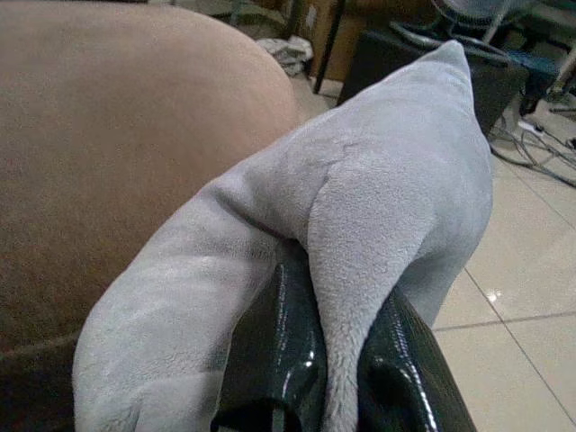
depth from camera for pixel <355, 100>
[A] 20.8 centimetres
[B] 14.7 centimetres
[B] 14.7 centimetres
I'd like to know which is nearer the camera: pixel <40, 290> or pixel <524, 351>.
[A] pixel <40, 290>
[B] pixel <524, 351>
[A] pixel <40, 290>
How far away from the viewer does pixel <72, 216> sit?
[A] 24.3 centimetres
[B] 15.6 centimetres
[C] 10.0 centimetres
[A] 24.3 centimetres
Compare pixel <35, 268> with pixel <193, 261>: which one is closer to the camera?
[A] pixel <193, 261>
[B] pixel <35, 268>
[A] pixel <193, 261>
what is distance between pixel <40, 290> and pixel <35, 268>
1.4 centimetres
